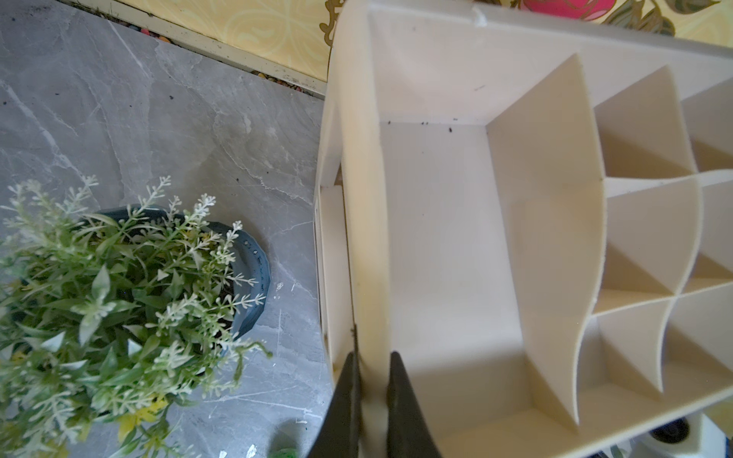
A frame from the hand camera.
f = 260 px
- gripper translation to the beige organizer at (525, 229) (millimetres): 82 right, 24 up, 55 forward
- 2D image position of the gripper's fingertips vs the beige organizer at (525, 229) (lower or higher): lower
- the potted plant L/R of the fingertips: left
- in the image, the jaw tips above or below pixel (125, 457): above
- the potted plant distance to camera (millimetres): 134
